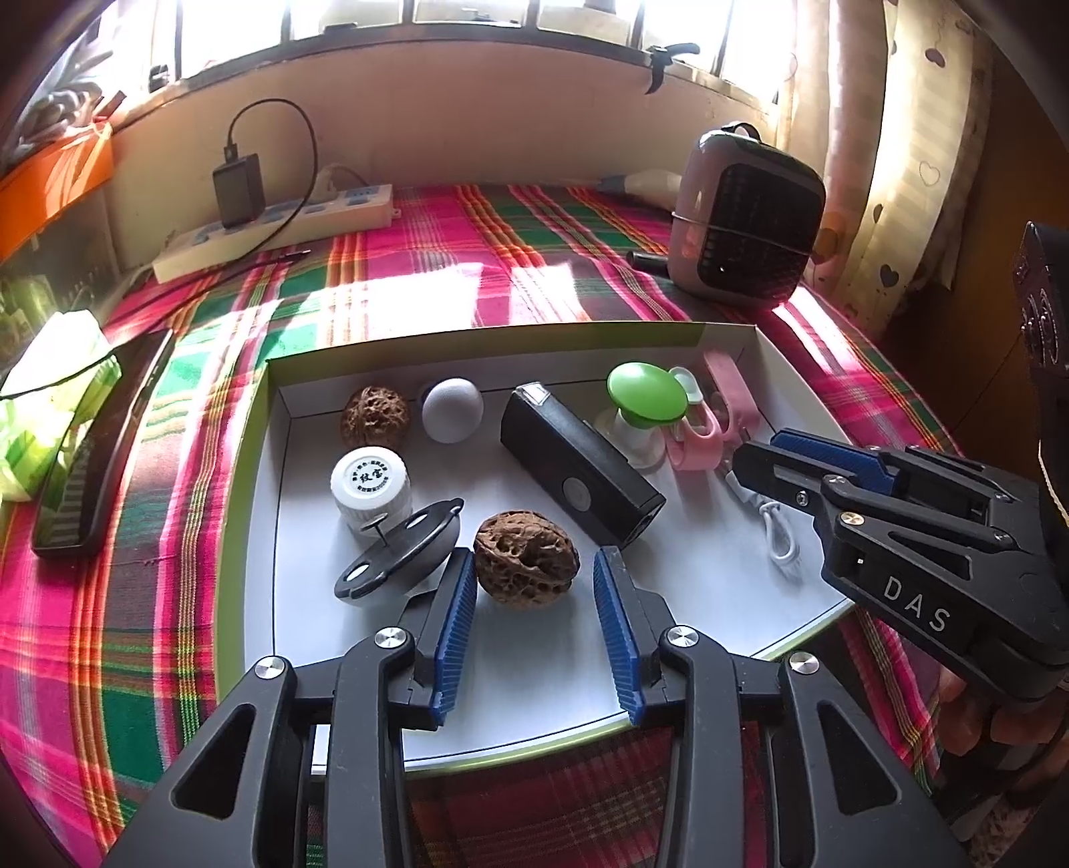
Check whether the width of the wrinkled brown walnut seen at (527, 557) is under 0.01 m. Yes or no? No.
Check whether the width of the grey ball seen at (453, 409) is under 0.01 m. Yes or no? No.
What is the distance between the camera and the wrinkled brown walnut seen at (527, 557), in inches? Somewhere near 4.4 in.
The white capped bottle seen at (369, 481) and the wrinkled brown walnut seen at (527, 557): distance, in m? That's roughly 0.058 m.
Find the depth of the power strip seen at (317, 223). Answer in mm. Its depth is about 285 mm.
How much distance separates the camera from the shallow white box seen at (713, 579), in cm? The depth is 14.1 cm.
